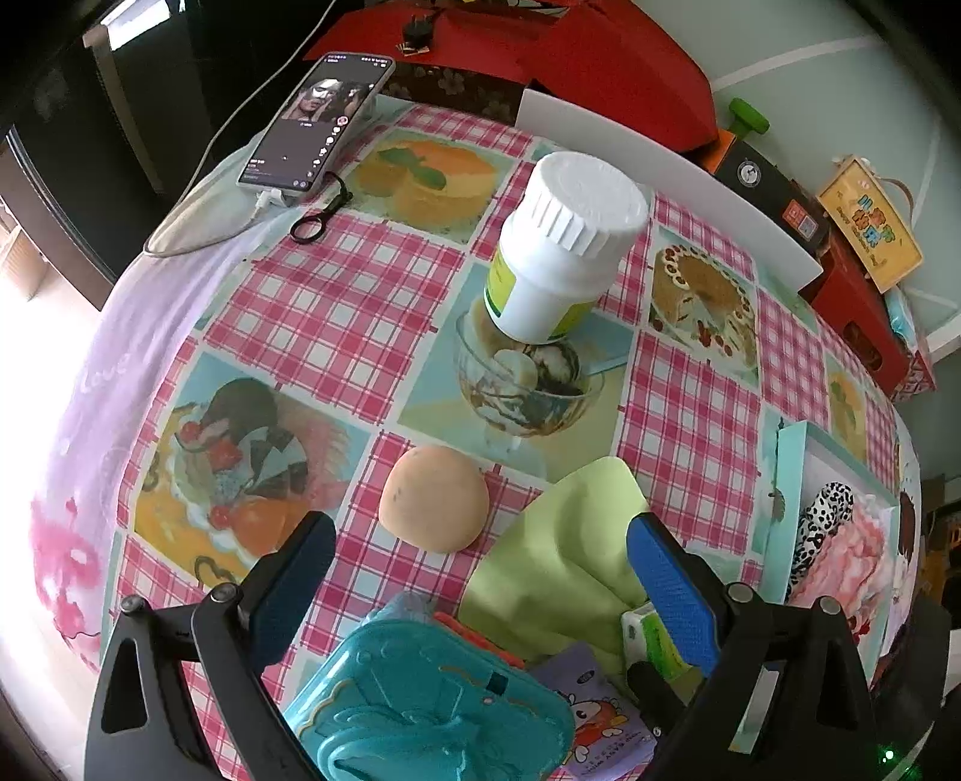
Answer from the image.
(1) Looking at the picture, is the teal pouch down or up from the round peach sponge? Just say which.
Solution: down
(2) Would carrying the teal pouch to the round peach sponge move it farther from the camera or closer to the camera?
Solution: farther
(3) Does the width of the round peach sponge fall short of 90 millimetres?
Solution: yes
